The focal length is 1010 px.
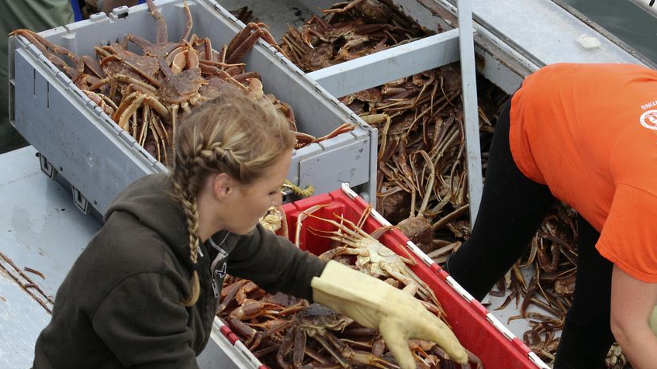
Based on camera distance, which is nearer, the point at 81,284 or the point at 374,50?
the point at 81,284

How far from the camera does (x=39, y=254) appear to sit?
3.28 meters

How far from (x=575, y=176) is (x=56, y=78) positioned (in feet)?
5.35

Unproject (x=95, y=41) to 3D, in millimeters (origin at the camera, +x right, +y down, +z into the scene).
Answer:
(-825, -507, 3627)

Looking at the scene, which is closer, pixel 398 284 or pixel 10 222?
pixel 398 284

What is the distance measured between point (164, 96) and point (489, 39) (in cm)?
138

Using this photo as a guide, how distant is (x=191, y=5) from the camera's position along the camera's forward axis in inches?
147

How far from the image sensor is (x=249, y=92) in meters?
3.29

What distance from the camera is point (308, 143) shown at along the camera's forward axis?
3.24 meters

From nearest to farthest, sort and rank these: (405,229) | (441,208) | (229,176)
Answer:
(229,176), (405,229), (441,208)

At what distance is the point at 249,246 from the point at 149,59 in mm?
1504

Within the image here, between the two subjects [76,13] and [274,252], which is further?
[76,13]

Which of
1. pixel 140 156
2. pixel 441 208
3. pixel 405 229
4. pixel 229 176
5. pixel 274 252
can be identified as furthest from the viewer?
pixel 441 208

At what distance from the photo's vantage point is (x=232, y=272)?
2.19 metres

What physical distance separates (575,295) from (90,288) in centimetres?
176

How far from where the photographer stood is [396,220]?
4.18 m

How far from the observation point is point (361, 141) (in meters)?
3.14

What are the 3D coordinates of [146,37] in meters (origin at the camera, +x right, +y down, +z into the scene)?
(-0.66, -0.54, 3.73)

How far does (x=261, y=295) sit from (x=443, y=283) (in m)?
0.49

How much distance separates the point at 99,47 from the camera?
3.47 meters

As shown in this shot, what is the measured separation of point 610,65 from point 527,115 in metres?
0.29

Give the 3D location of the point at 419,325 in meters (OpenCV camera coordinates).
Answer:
(0.20, 0.31, 2.20)

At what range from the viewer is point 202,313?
6.53 feet
